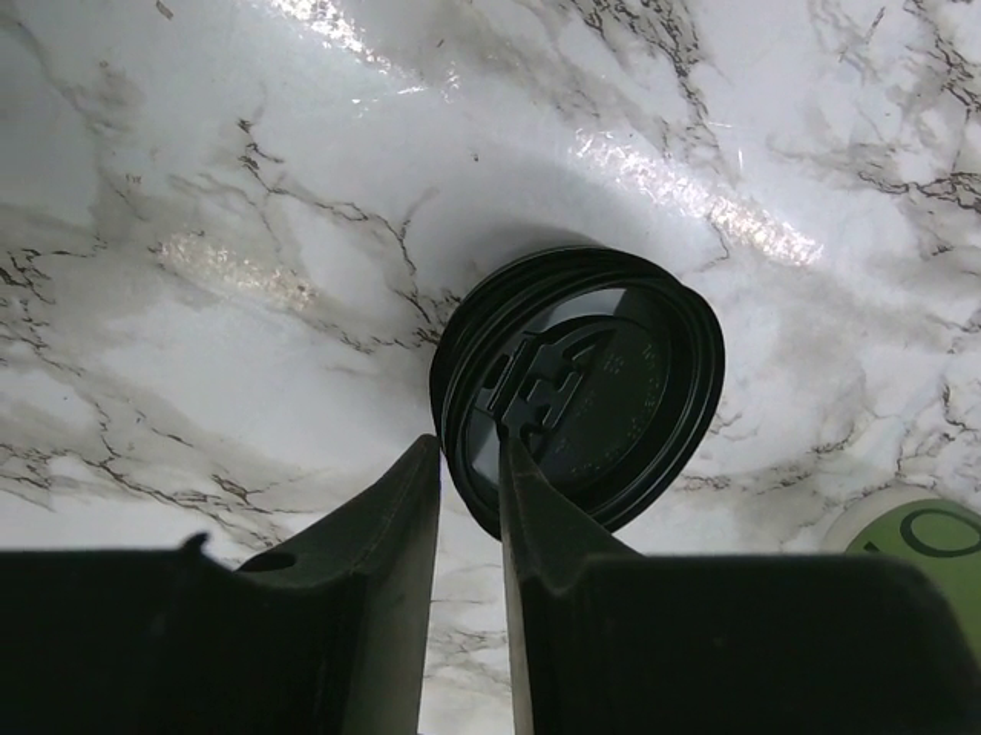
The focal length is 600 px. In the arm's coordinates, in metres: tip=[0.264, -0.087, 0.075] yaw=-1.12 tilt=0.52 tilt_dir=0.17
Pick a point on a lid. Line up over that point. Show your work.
Lid: at (589, 383)
Going straight down, the gripper lands at: (458, 407)
Gap right in the picture ≈ 0.042 m
Gap up in the picture ≈ 0.001 m
Picture right, in the arm's axes = (cos(yaw), sin(yaw)) = (cos(-1.12), sin(-1.12)) = (0.436, -0.900)
Picture up, in the arm's axes = (-sin(yaw), cos(yaw)) = (0.900, 0.436)
Move = gap right × picture right + gap up × picture up = 0.042 × (0.436, -0.900) + 0.001 × (0.900, 0.436) = (0.019, -0.037) m
New position = tip + move = (0.264, -0.087) + (0.019, -0.037) = (0.283, -0.124) m
Distance to move = √(0.019² + (-0.037)²) = 0.042 m
Already lined up (within 0.02 m)? 0.042 ≥ 0.02, so no
